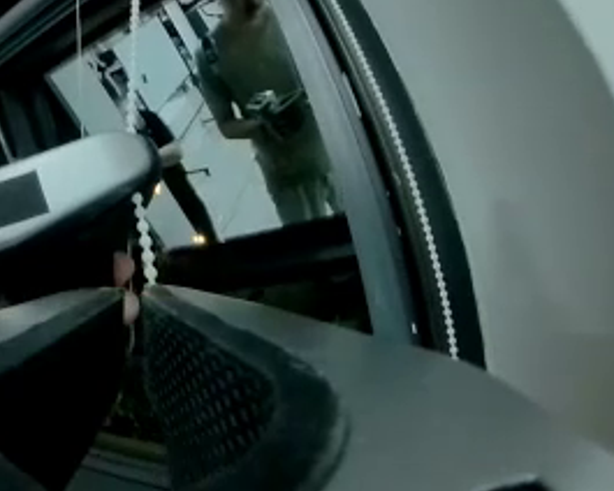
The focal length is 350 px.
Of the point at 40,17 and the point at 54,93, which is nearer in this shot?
the point at 40,17

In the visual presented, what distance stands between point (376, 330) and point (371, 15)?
0.278 meters

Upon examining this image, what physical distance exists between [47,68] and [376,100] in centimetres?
75.4

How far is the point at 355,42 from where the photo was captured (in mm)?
307

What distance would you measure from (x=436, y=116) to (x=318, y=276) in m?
0.764

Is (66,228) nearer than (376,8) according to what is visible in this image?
Yes

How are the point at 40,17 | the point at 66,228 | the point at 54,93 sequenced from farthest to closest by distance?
the point at 54,93 → the point at 40,17 → the point at 66,228

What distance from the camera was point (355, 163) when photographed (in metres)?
0.348

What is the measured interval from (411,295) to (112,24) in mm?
655

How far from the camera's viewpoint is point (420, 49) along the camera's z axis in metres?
0.288

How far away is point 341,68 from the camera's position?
34.7 centimetres

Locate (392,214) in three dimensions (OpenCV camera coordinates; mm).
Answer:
(77, -26, 346)

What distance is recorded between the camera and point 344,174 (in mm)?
349

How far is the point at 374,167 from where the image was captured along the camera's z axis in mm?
346

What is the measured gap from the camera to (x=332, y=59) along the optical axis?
1.143 ft

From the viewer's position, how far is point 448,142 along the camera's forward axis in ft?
0.965

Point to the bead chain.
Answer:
(135,19)

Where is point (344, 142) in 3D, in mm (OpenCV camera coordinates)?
(39, -95, 349)
